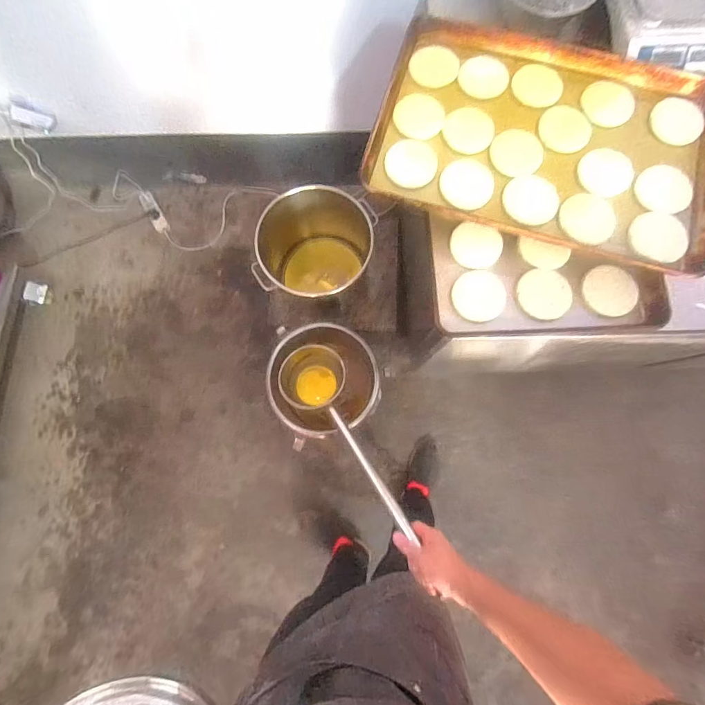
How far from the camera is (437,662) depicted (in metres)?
0.577

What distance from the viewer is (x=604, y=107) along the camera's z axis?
2.355ft

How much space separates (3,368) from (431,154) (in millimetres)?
1634

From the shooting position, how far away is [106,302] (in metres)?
1.547

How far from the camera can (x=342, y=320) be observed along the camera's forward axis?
1488 millimetres

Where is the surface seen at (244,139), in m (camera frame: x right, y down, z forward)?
(-0.424, -0.843, 1.492)

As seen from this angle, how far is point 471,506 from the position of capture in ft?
4.663

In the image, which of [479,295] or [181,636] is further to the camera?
[181,636]

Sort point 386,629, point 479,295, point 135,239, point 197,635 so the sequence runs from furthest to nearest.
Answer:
point 135,239, point 197,635, point 479,295, point 386,629

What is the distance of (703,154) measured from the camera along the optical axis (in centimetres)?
70.1

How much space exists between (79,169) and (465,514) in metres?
1.948

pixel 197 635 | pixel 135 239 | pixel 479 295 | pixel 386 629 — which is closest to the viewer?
pixel 386 629

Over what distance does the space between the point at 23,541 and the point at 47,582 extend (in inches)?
7.42

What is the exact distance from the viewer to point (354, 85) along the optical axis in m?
1.078

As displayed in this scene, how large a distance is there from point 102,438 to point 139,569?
478mm

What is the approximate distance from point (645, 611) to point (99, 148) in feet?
8.330

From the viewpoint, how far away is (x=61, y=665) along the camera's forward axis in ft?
4.466

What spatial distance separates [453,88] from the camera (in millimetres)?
743

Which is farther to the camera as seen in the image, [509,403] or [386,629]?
[509,403]

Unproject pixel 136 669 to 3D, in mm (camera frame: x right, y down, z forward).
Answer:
(-712, 1035, 1351)

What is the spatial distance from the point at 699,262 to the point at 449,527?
1.101m

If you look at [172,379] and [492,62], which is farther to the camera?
[172,379]

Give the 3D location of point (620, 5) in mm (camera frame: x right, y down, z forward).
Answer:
(523, -680, 727)
